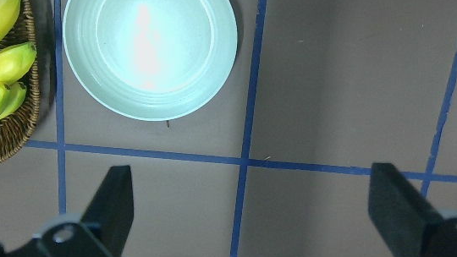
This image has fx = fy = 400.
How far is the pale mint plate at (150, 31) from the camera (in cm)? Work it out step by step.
True span: about 19.3 cm
Opposite edges: (63, 33), (236, 33)
Span in the image = 236 - 63 = 173 px
Distance = focal length * true span / span in the image = 400 * 19.3 / 173 = 44.6 cm
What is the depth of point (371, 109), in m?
0.49
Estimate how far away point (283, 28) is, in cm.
46.2
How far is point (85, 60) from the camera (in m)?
0.46
